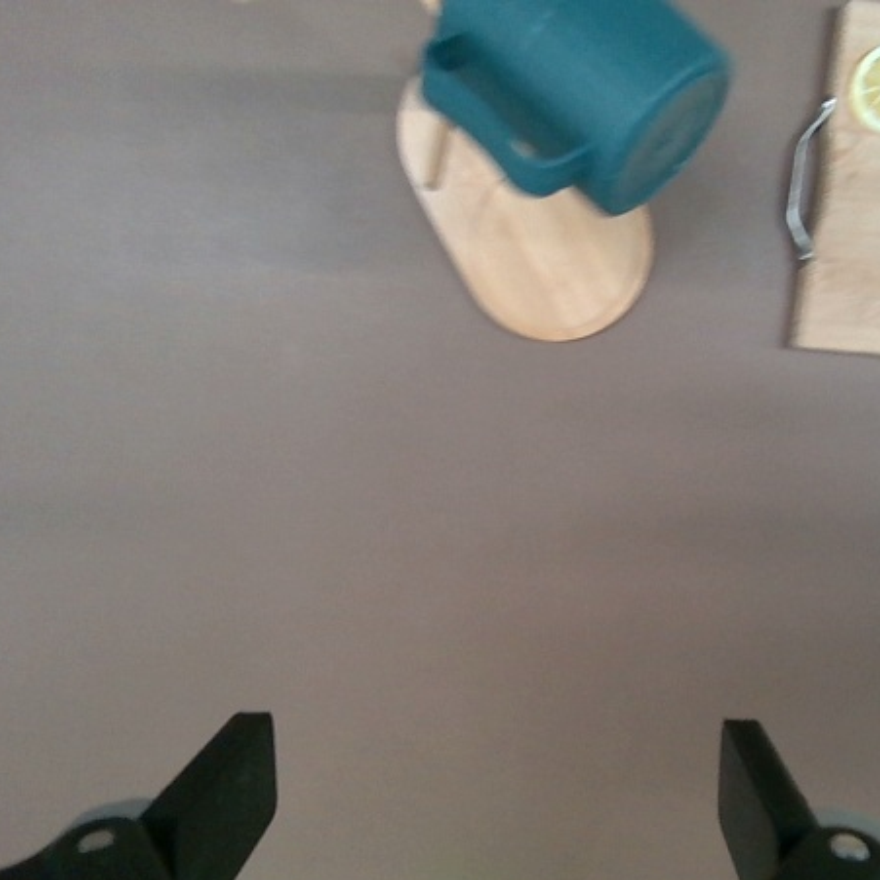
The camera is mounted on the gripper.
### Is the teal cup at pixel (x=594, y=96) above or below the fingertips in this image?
The teal cup at pixel (x=594, y=96) appears above the fingertips in the image.

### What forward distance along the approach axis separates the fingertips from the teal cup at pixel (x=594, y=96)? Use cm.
About 13.3cm.

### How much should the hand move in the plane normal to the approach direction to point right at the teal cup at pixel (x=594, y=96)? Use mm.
Move the gripper 28mm to the right and 193mm up.

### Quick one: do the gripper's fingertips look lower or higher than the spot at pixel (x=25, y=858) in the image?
The gripper's fingertips are higher in the image.

